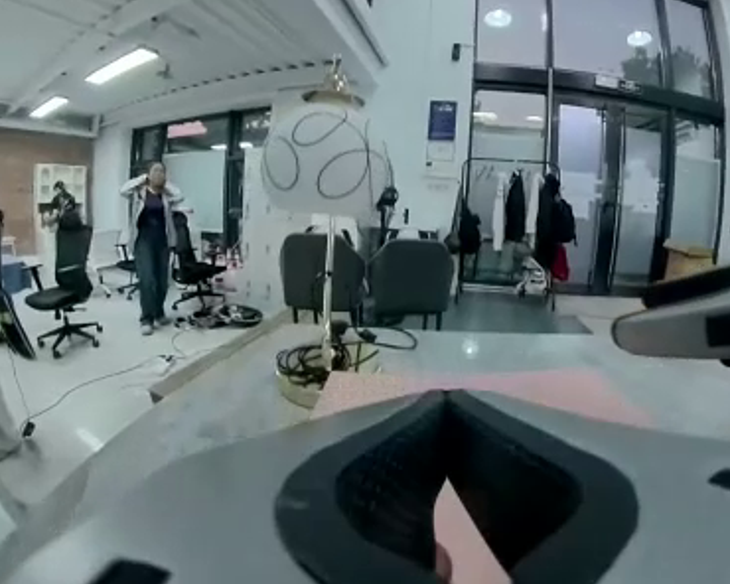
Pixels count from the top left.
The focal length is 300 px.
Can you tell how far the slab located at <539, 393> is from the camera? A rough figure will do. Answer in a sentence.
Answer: I'd say 0.3m.
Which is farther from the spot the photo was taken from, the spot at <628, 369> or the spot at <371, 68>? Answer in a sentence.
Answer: The spot at <371, 68> is deeper.
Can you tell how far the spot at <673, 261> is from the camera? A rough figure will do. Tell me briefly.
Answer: 2.3m.
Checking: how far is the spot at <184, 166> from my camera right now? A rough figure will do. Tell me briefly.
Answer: Looks like 4.4m.
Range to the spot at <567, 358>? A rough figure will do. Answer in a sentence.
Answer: It's 0.4m away.
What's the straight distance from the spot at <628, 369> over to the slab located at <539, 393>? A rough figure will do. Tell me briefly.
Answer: Roughly 0.3m.
